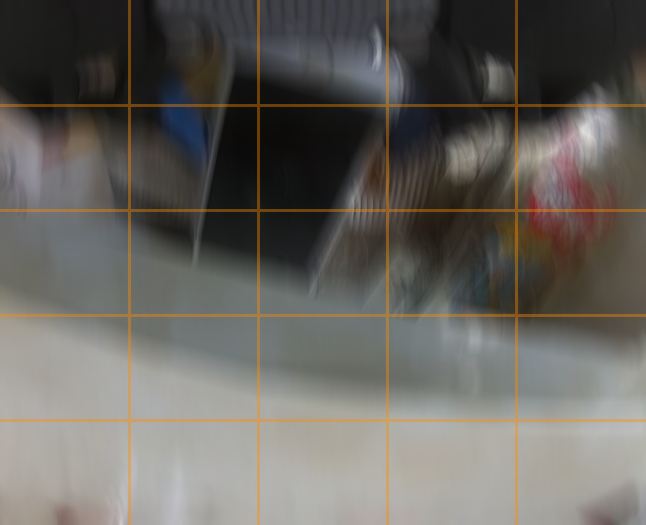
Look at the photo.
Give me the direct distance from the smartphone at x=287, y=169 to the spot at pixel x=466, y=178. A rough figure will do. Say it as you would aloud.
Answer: seven centimetres
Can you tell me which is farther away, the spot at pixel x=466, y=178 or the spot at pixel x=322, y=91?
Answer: the spot at pixel x=466, y=178
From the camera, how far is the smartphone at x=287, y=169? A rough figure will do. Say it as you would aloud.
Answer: thirteen centimetres
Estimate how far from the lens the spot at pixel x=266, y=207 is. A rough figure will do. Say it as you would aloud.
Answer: fourteen centimetres
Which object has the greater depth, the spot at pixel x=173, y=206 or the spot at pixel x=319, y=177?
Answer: the spot at pixel x=173, y=206
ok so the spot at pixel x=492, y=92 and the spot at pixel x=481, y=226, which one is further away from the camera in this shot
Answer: the spot at pixel x=481, y=226
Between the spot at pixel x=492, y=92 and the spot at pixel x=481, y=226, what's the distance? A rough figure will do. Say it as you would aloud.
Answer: eight centimetres
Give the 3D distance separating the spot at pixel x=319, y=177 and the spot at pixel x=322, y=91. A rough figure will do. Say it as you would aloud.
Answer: three centimetres
